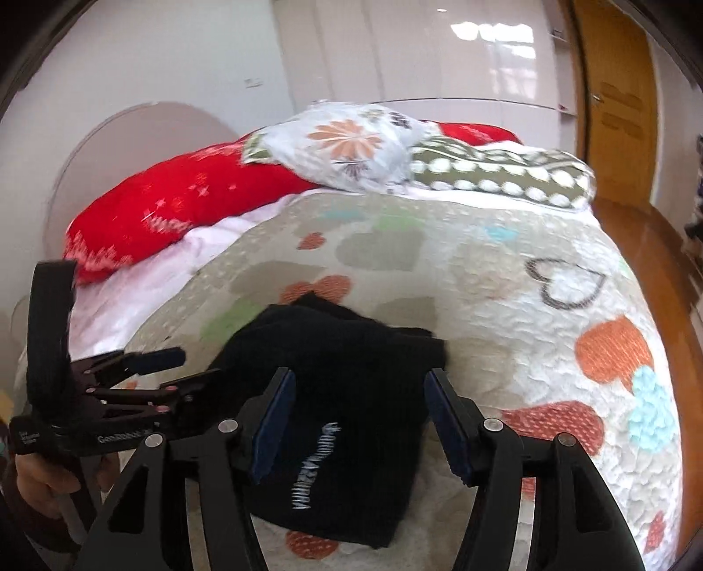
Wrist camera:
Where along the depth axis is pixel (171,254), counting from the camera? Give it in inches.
Close to 23.5in.
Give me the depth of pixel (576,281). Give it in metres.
Somewhere near 0.250m.
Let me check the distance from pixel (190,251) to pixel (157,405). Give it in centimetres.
~58.2cm
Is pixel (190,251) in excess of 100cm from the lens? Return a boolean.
False
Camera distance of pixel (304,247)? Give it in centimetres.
Its depth is about 42.0cm.
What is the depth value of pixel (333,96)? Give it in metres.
Depth: 1.753m.
